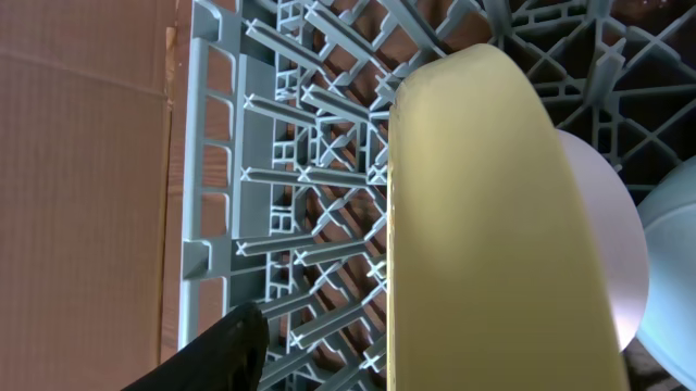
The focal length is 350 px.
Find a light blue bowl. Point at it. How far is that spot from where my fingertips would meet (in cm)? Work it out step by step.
Where the fingertips would meet: at (347, 320), depth: about 9.5 cm
Light blue bowl: at (668, 206), depth: about 13.9 cm
Forward = object depth - fingertip depth = 13.9 - 9.5 = 4.4 cm
Right of the fingertips: about 12.7 cm
Down from the fingertips: about -2.9 cm
Total distance = sqrt(forward^2 + right^2 + down^2) = sqrt(4.4^2 + 12.7^2 + (-2.9)^2) = 13.7 cm
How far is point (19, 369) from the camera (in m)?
0.340
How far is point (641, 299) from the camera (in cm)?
12.8
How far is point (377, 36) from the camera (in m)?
0.285
